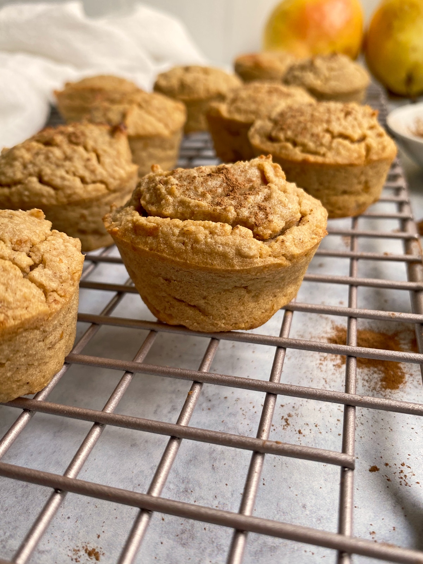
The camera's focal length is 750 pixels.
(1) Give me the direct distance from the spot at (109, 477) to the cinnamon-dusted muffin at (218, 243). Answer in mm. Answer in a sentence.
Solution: That's roughly 79 millimeters.
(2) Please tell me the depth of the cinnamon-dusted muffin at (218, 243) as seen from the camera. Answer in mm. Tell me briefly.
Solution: About 234 millimeters from the camera.
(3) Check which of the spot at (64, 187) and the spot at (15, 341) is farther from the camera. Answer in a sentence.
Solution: That would be the spot at (64, 187).
